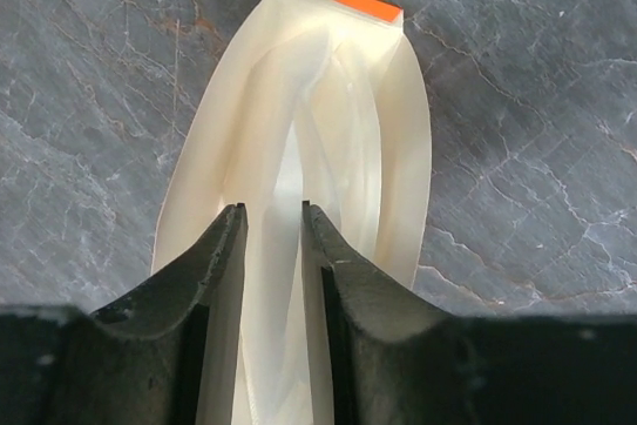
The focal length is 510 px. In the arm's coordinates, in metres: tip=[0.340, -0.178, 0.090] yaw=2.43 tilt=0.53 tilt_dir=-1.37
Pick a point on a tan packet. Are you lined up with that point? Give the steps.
Tan packet: at (337, 103)
Going straight down, the gripper lands at: (308, 166)
Gap right in the image ≈ 0.000 m
Gap up in the image ≈ 0.011 m
Image right, in the arm's axes = (cos(yaw), sin(yaw)) = (cos(2.43), sin(2.43)) = (-0.757, 0.653)
Image up, in the arm's axes = (-sin(yaw), cos(yaw)) = (-0.653, -0.757)
Move = gap right · image right + gap up · image up = 0.000 · (-0.757, 0.653) + 0.011 · (-0.653, -0.757) = (-0.007, -0.008) m
Goal = tip + move = (0.340, -0.178) + (-0.007, -0.008) = (0.333, -0.186) m
Distance to move = √((-0.007)² + (-0.008)²) = 0.011 m
Lined up (within 0.02 m)? 0.011 < 0.02, so yes
